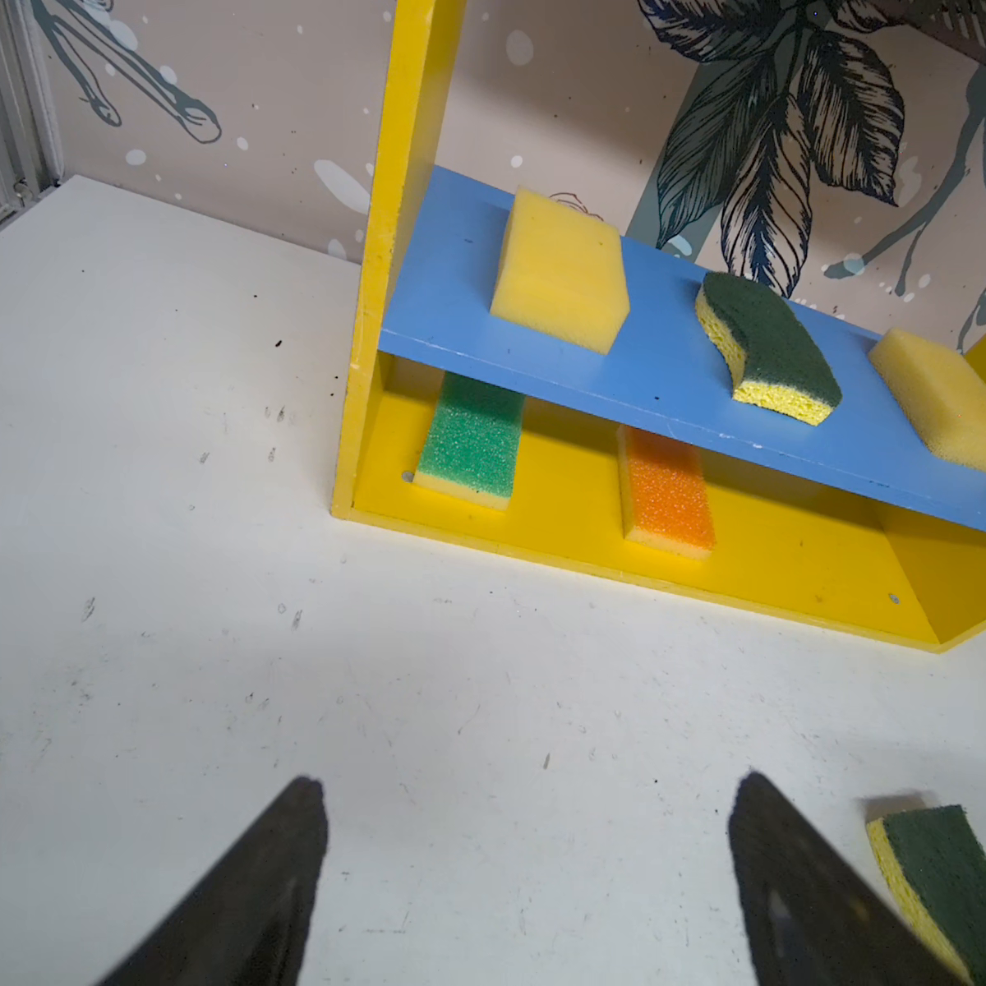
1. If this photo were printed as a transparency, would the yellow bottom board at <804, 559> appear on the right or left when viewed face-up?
Right.
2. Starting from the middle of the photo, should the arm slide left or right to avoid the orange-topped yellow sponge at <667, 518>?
Left.
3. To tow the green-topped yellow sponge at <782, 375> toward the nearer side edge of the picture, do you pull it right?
Yes.
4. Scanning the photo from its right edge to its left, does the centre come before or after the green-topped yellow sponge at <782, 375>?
After.
